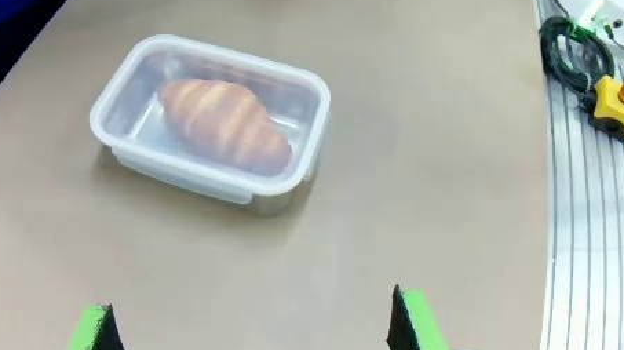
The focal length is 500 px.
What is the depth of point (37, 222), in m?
0.425
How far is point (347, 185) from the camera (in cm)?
45.2
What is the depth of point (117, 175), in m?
0.453
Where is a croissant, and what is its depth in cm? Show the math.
Pixel: (223, 121)
Opposite edges: (199, 150), (255, 95)
Span in pixels = sqrt((255 - 199)**2 + (150 - 95)**2) = 78 px
Real span ~ 7.1 cm
Distance from the camera = focal length * real span / span in pixels = 500 * 7.1 / 78 = 45.5 cm
